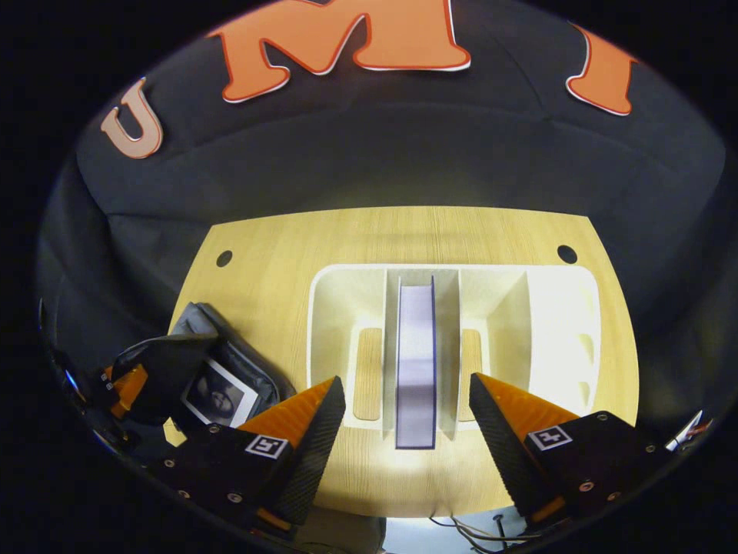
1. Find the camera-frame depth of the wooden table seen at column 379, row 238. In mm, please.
543 mm
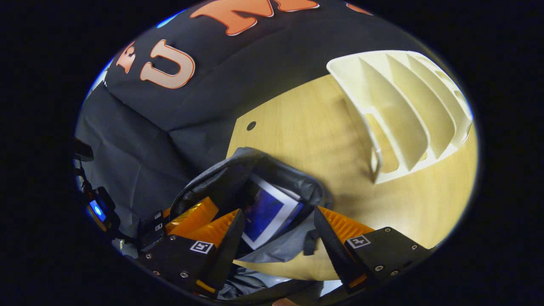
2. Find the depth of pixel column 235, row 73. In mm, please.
449 mm
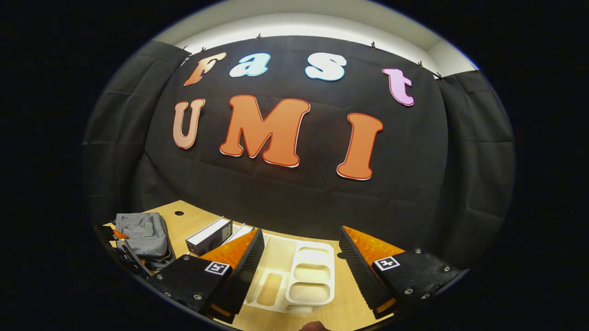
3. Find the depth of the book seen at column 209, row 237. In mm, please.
245 mm
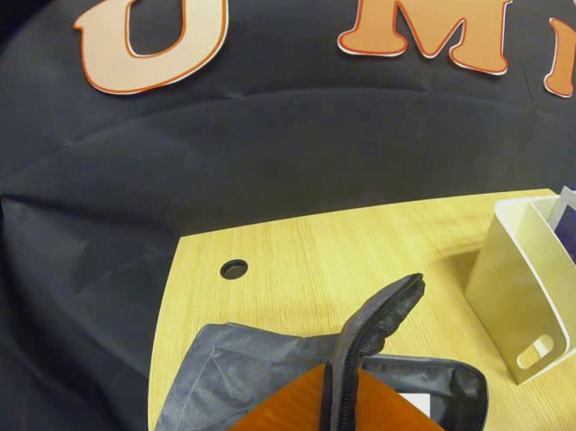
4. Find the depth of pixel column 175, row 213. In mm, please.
609 mm
